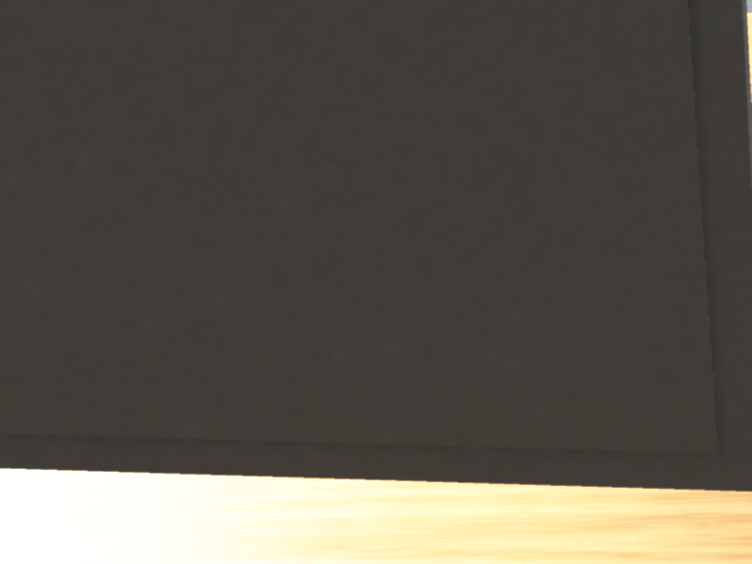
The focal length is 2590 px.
- distance camera the spot at (219, 486)
Tell me briefly.
- Measured from the camera, the spot at (219, 486) is 74.2 cm away.
- Please give distance of the spot at (219, 486) from the spot at (611, 481). Tell me briefly.
- Taking depth into account, the spot at (219, 486) and the spot at (611, 481) are 24.5 cm apart.
- Along the viewing direction, how far away is the spot at (248, 486)? Tell me briefly.
- The spot at (248, 486) sits 74.1 cm from the camera.
- What distance is the spot at (147, 467) from the camera at? Tell me briefly.
- The spot at (147, 467) appears at a camera distance of 53.7 cm.
